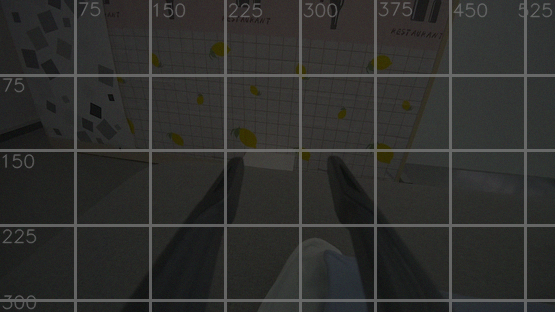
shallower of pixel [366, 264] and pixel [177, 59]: pixel [366, 264]
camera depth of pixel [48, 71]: 90.5 centimeters
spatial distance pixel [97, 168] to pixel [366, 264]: 137.1 centimeters
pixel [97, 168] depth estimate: 105.3 centimeters
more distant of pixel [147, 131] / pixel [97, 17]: pixel [147, 131]
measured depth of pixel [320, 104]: 83.3 centimeters
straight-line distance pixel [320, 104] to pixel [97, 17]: 92.4 centimeters
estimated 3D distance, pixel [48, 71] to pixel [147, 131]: 51.0 centimeters
